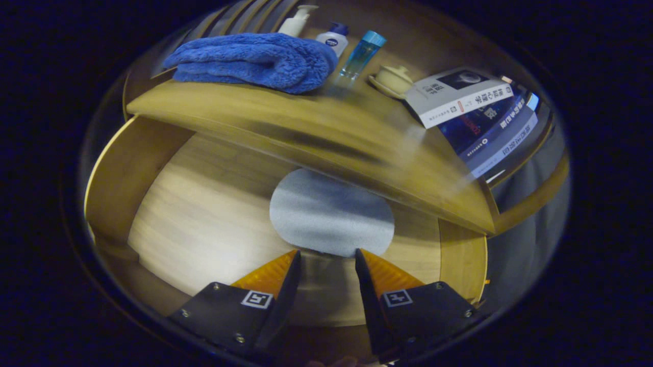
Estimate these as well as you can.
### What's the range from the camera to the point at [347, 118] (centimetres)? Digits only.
13

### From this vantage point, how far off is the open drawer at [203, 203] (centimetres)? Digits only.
14

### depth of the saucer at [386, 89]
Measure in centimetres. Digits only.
25

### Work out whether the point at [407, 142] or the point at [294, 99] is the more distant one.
point at [407, 142]

